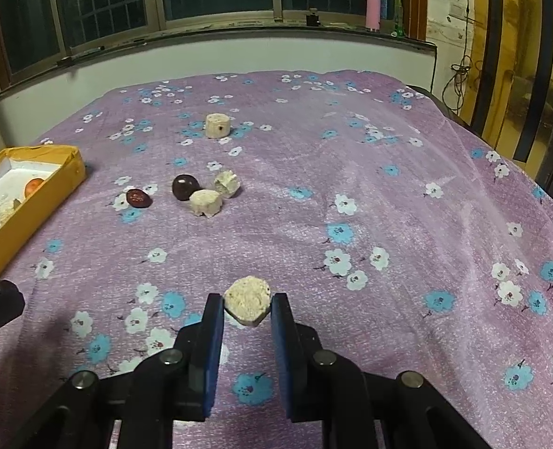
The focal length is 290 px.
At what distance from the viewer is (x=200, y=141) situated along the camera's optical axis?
1.202 feet

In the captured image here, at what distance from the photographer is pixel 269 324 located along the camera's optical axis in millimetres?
174

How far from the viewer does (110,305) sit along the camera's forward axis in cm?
17.7

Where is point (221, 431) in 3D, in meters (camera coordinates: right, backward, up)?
(-0.026, -0.120, -0.108)

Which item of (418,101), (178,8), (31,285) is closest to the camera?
(31,285)

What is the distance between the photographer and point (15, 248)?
206 mm

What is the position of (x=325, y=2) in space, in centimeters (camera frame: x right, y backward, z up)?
(27.9, -111.0, 109.6)

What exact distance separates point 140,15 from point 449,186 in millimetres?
1639

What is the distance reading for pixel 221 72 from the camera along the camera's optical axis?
120.2 cm

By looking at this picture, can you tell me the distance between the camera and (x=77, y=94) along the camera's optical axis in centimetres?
120.0

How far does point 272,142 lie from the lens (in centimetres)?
35.5

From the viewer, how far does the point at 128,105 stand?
0.506 meters

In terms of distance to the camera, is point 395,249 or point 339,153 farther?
point 339,153

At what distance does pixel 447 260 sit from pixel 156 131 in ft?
1.373

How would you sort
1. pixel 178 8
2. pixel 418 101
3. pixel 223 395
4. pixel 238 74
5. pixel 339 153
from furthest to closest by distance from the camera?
pixel 178 8, pixel 238 74, pixel 418 101, pixel 339 153, pixel 223 395

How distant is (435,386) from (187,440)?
0.465 ft

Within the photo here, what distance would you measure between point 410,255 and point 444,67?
1.387 meters

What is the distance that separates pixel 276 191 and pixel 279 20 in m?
1.218

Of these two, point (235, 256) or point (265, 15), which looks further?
point (265, 15)

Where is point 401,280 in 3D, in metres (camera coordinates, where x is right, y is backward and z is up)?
(0.092, -0.195, -0.040)

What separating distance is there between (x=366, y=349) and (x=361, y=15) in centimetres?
148.2

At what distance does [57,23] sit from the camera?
3.128 feet

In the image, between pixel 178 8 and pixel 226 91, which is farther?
pixel 178 8
